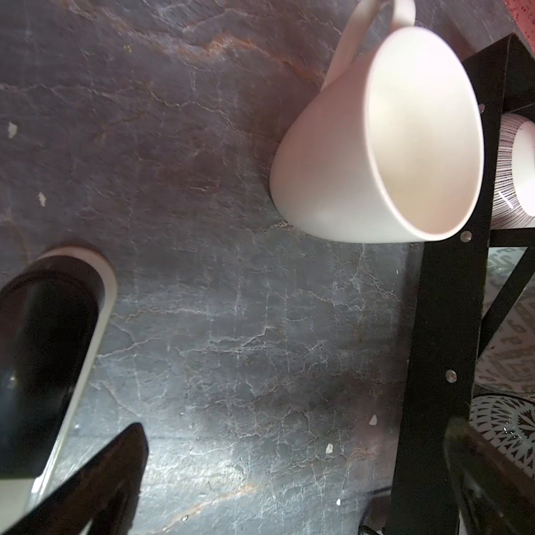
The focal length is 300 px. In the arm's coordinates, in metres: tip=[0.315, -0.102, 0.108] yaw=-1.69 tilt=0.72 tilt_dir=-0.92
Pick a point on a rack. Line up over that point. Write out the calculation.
Rack: pixel (464, 339)
Going straight down, the gripper lands at: (202, 359)
Error right in the image: about 0.161 m
Error up in the image: about 0.003 m
Image right, in the arm's axes = (cos(yaw), sin(yaw)) = (cos(-1.69), sin(-1.69)) = (-0.119, -0.993)
Image up, in the arm's axes = (-sin(yaw), cos(yaw)) = (0.993, -0.119)
Move = error right * image right + error up * image up = 0.161 * (-0.119, -0.993) + 0.003 * (0.993, -0.119) = (-0.016, -0.160) m
Goal = tip + move = (0.315, -0.102) + (-0.016, -0.160) = (0.299, -0.262) m
Distance to move = sqrt((-0.016)^2 + (-0.160)^2) = 0.161 m
Lined up to begin with (within 0.02 m)? 0.161 >= 0.02, so no
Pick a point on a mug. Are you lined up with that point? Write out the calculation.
Mug: pixel (411, 149)
Going straight down, the gripper lands at: (202, 359)
Error right in the image: about 0.098 m
Error up in the image: about 0.113 m
Image right, in the arm's axes = (cos(yaw), sin(yaw)) = (cos(-1.69), sin(-1.69)) = (-0.119, -0.993)
Image up, in the arm's axes = (-sin(yaw), cos(yaw)) = (0.993, -0.119)
Move = error right * image right + error up * image up = 0.098 * (-0.119, -0.993) + 0.113 * (0.993, -0.119) = (0.101, -0.111) m
Goal = tip + move = (0.315, -0.102) + (0.101, -0.111) = (0.416, -0.213) m
Distance to move = sqrt(0.101^2 + (-0.111)^2) = 0.150 m
Lined up (within 0.02 m)? 0.150 >= 0.02, so no
